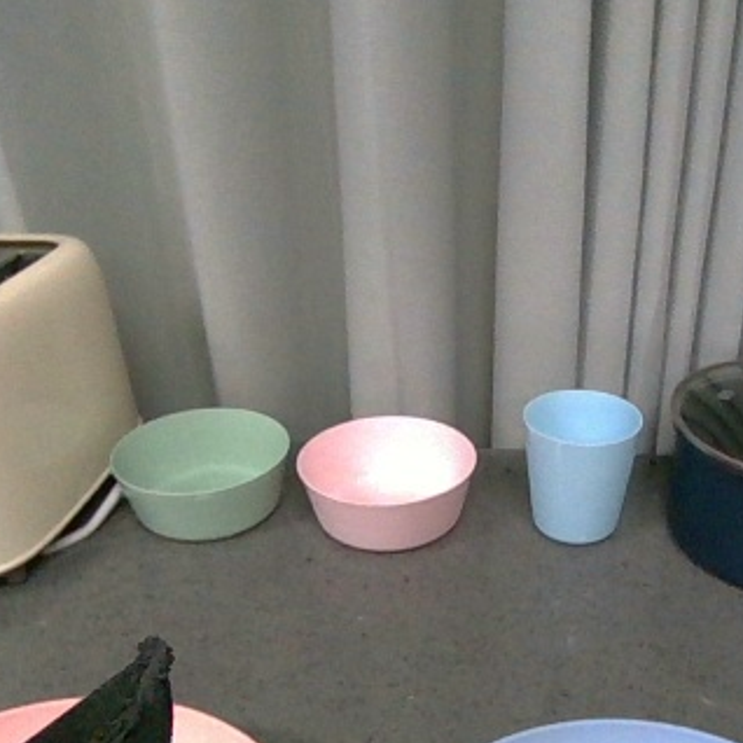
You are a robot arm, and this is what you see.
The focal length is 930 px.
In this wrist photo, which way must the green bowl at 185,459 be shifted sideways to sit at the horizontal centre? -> right
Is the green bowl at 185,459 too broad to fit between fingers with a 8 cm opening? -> yes
